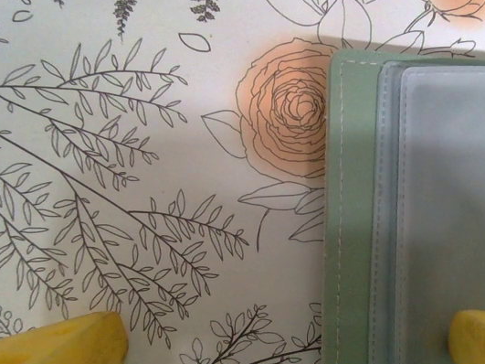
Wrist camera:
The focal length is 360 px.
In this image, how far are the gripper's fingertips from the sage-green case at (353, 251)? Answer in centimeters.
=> 2.4 centimeters
